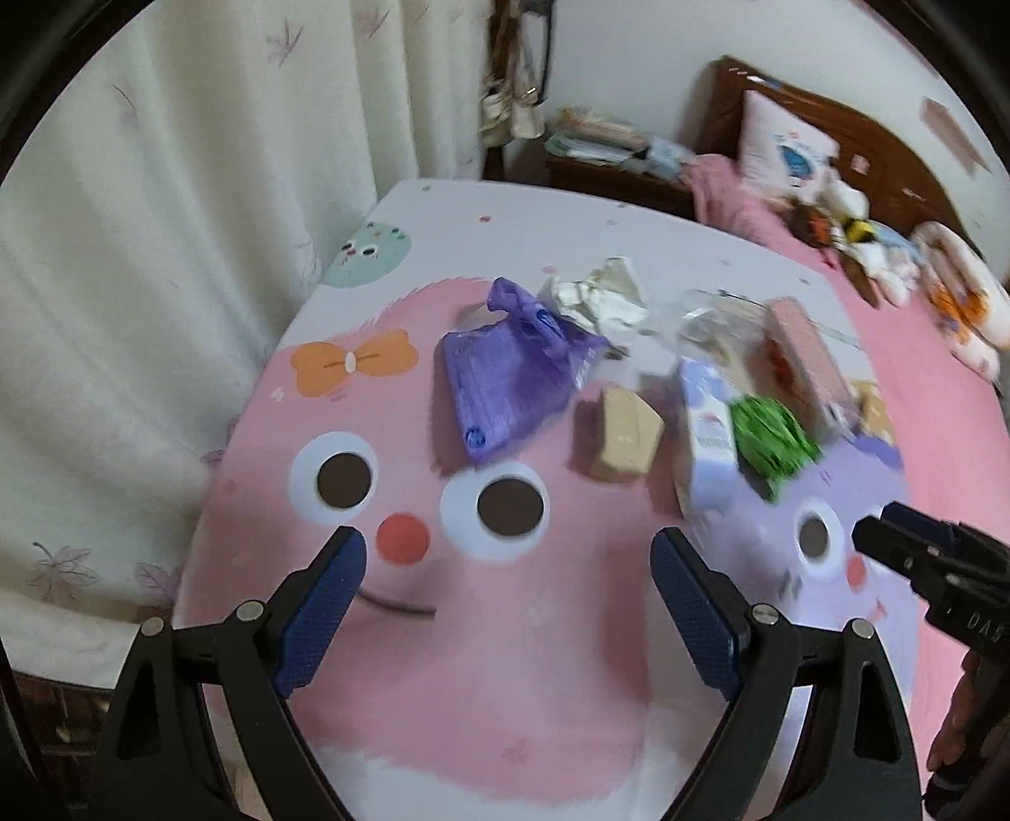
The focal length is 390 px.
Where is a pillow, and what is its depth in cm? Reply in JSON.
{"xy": [787, 155], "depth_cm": 71.5}
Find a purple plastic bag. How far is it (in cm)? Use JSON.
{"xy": [517, 372], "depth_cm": 24.0}
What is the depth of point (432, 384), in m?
0.28
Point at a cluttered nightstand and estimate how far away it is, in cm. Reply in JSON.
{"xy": [569, 175], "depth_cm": 91.9}
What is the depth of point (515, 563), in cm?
22.3
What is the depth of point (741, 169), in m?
0.82
